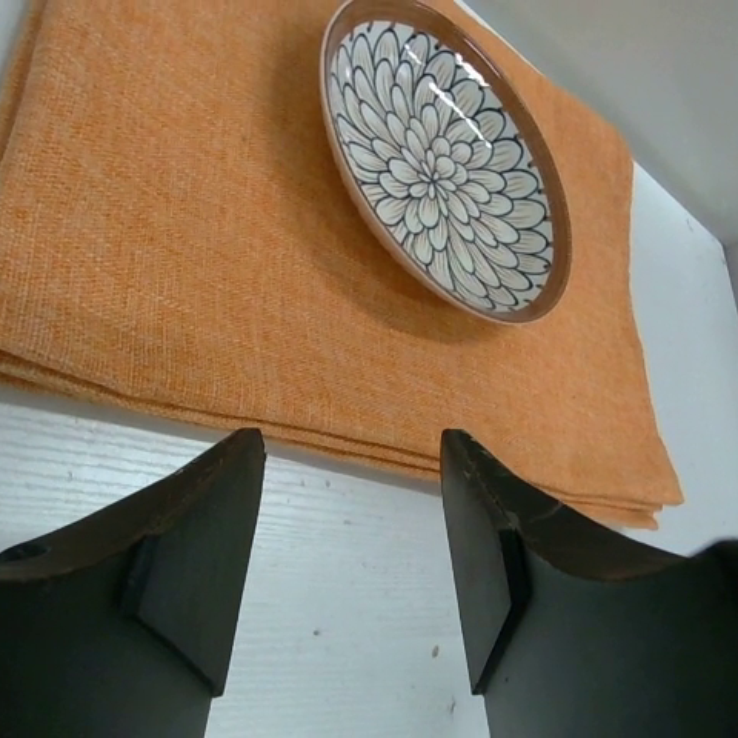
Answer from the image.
To place the orange cloth at <166, 254> at the plate at <443, 154>, which direction across the image would it travel, left or right? -> Right.
Okay, so there's the orange cloth at <166, 254>. Is the plate at <443, 154> farther from the camera than that, or closer? -> Farther.
